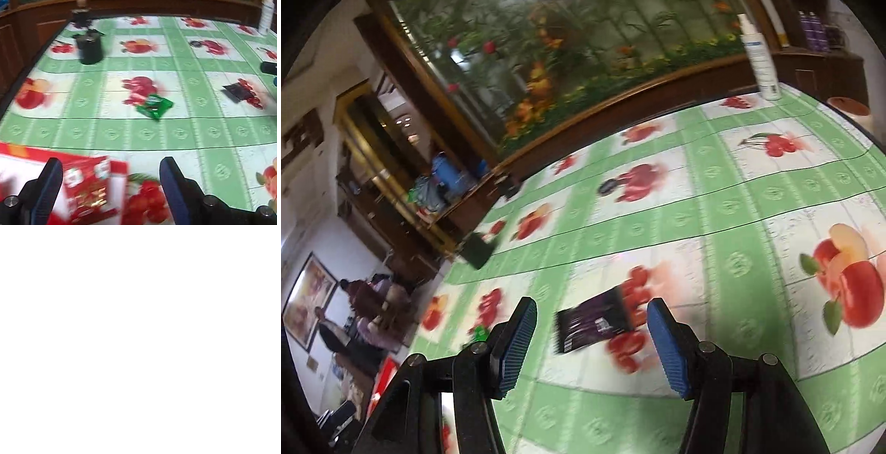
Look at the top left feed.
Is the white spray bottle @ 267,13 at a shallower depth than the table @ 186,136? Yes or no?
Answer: no
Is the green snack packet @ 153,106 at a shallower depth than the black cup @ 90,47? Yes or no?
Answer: yes
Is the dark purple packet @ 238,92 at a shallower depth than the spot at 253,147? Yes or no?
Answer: no
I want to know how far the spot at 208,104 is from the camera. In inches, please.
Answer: 12.9 inches, roughly.
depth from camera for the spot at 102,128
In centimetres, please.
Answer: Looks like 28.6 centimetres.
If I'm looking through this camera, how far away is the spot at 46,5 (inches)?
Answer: I'd estimate 43.5 inches.
